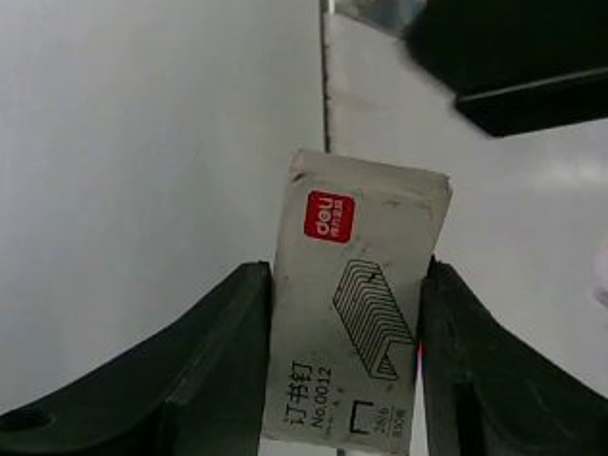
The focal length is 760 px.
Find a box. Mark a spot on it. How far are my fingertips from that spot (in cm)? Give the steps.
Where the fingertips would meet: pixel (338, 281), depth ≈ 14.9 cm
Box: pixel (358, 220), depth ≈ 13.2 cm
Forward = object depth − fingertip depth = 13.2 − 14.9 = -1.7 cm
Right of the fingertips ≈ 0.4 cm
Down from the fingertips ≈ -1.3 cm
Total distance = √(forward² + right² + down²) = √((-1.7)² + 0.4² + (-1.3)²) = 2.2 cm
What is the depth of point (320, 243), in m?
0.133
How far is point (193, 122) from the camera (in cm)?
31.5
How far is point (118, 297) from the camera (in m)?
0.274
